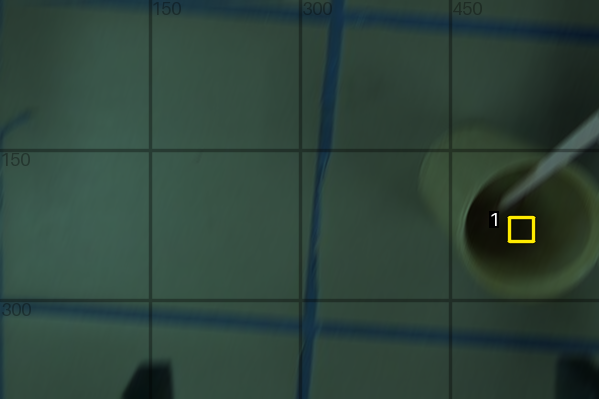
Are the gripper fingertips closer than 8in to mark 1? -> No.
